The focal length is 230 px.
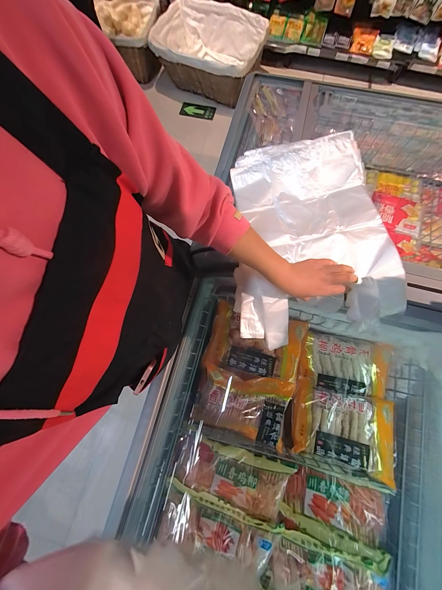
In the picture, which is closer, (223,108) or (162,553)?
(162,553)

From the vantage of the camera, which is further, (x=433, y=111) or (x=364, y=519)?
(x=433, y=111)

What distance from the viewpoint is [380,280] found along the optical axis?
0.47 meters

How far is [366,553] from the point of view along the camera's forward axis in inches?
25.08

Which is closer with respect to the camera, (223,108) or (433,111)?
(433,111)

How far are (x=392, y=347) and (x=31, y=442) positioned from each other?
3.045ft

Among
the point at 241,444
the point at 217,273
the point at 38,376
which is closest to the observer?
the point at 38,376

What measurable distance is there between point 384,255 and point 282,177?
0.29 m

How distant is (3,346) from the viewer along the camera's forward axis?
176 mm

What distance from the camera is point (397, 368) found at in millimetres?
761

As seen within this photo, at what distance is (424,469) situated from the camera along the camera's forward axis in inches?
24.43

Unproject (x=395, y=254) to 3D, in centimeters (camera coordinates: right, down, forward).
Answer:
(37.1, -8.7, 46.5)

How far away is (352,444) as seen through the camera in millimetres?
689

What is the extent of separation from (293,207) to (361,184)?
16.8 cm

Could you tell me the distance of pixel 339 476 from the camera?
2.299 ft

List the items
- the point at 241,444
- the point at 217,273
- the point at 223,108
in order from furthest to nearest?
the point at 223,108 → the point at 241,444 → the point at 217,273

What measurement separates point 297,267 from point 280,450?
612 mm

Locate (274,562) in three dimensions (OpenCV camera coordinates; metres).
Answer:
(0.155, 0.743, 0.651)

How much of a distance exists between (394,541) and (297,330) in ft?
2.06

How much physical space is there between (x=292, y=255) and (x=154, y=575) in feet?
1.60

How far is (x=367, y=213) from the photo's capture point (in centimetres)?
49.1

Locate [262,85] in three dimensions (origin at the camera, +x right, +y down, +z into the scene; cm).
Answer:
(18.6, -91.8, 96.9)

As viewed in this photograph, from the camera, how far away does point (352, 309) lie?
1.629 feet
